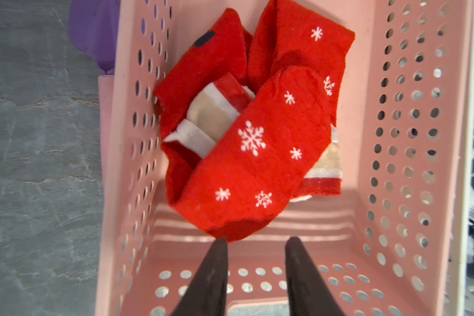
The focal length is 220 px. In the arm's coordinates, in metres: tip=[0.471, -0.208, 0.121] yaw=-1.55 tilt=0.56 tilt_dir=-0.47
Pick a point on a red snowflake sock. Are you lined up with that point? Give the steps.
Red snowflake sock: pixel (242, 184)
Where the gripper would land: (227, 206)
Gap right in the picture ≈ 0.010 m
Gap up in the picture ≈ 0.014 m
Picture right, in the arm's axes = (cos(yaw), sin(yaw)) = (cos(-1.55), sin(-1.55)) = (0.021, -1.000)
Picture up, in the arm's axes = (-sin(yaw), cos(yaw)) = (1.000, 0.021)
Move = gap right * picture right + gap up * picture up = 0.010 * (0.021, -1.000) + 0.014 * (1.000, 0.021) = (0.014, -0.010) m
Target = tip + move = (0.471, -0.208) + (0.014, -0.010) = (0.485, -0.218) m
Distance to move = sqrt(0.014^2 + (-0.010)^2) = 0.017 m
Lined up (within 0.02 m)? 0.017 < 0.02, so yes
